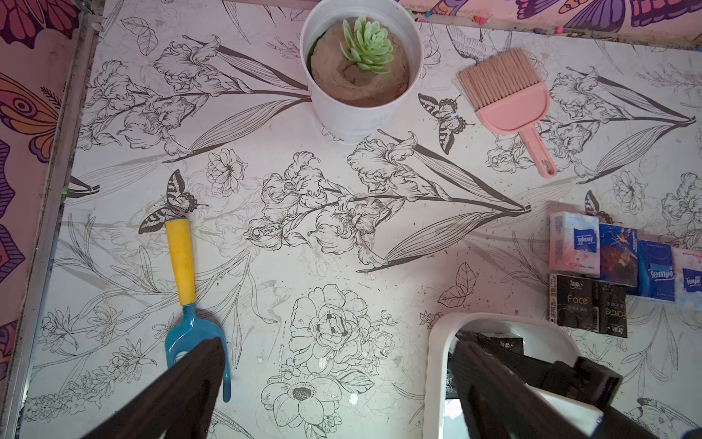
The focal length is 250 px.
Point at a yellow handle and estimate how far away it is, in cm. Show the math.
Pixel: (182, 265)
Endpoints: (176, 219), (190, 303)
Span in pixels = √((190 − 176)² + (303 − 219)²) = 85 px
True span ≈ 10.1 cm
Depth = focal length × true span ÷ span in pixels = 250 × 10.1 ÷ 85 = 29.7 cm
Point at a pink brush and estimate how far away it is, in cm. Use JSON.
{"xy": [509, 102], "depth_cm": 38.2}
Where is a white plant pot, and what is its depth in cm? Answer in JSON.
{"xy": [360, 68], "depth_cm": 26.2}
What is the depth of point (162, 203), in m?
0.335
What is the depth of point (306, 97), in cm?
37.0
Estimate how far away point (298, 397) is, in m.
0.311
